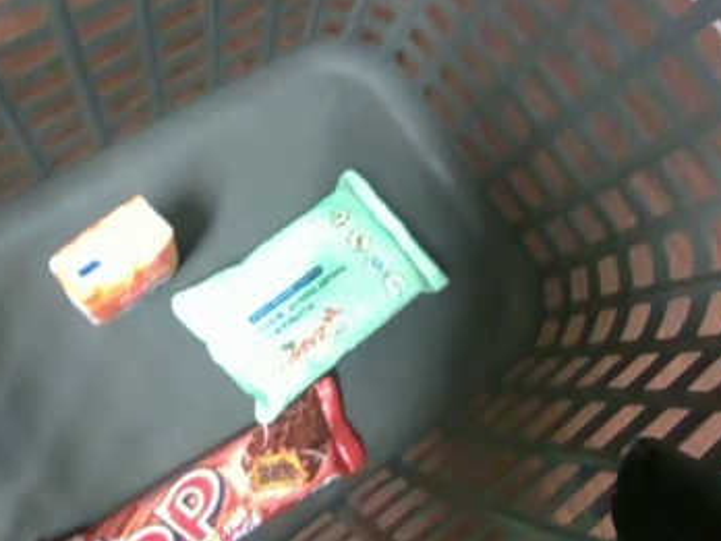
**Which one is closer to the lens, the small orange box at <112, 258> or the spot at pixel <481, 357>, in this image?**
The small orange box at <112, 258>

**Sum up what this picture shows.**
It shows a few small packaged items lying at the bottom of a dark grey plastic basket.

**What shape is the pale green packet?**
Roughly rectangular

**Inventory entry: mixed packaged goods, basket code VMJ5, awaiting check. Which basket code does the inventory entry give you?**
The basket code is VMJ5.

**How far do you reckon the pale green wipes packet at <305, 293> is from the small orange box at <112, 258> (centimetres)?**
10.6 centimeters

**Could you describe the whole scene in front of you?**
I'm looking down into a dark grey plastic basket with slotted sides. On its floor are a pale green packet, a small orange and white box, and a red-wrapped bar with a chocolate picture on it. A reddish-brown surface shows through the slots.

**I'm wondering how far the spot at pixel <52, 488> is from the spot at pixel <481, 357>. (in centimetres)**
24.1 centimeters

